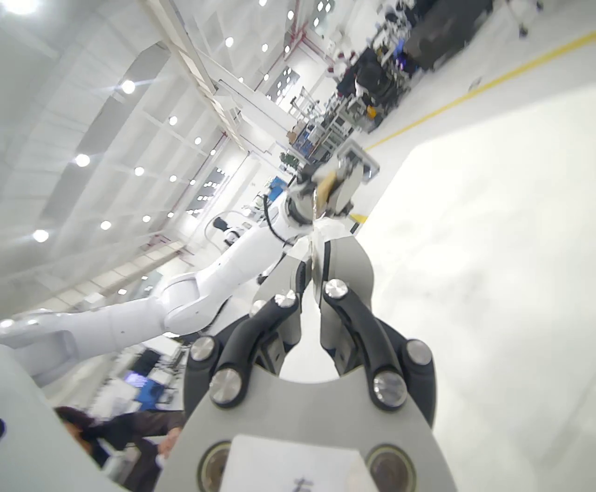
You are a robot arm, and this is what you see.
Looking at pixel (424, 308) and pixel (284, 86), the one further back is pixel (284, 86).
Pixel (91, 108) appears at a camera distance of 8.4 ft.
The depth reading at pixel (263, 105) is 15.6 ft.
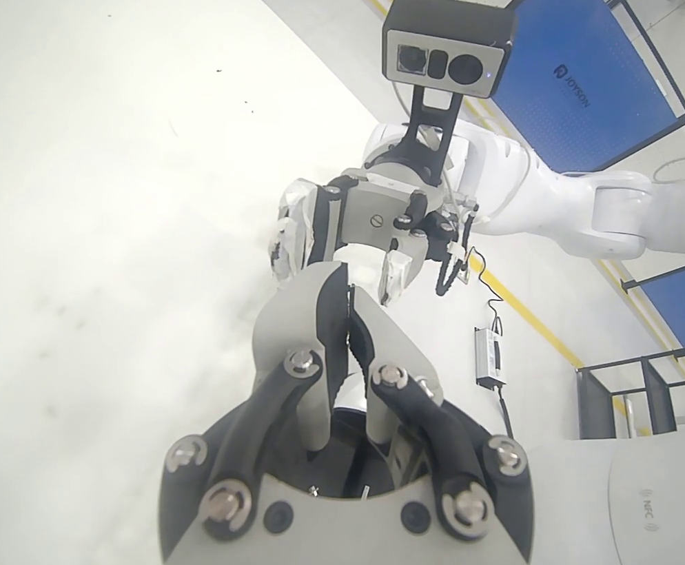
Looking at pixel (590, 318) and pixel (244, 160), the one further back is pixel (590, 318).
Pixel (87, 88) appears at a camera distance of 1.1 ft.
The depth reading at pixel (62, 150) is 1.0 ft.
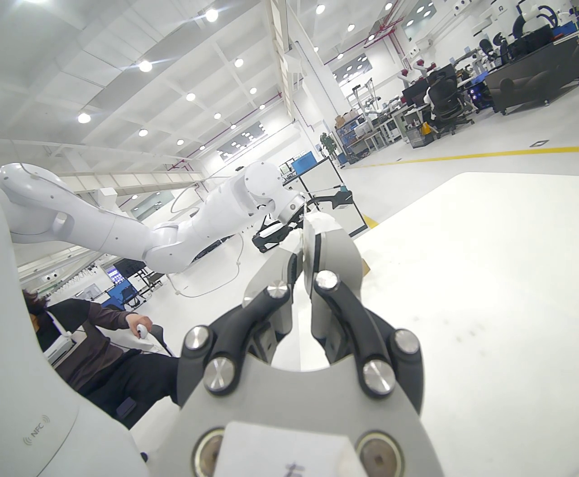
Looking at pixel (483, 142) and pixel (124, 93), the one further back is pixel (124, 93).
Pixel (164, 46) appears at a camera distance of 9.6 ft.
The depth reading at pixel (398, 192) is 8.7 ft.
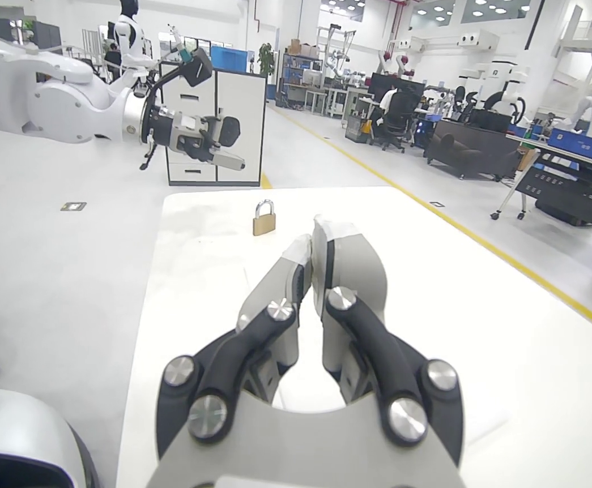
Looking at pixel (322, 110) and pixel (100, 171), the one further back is pixel (322, 110).
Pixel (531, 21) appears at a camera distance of 13.4 ft.
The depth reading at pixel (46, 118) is 1.1 ft.
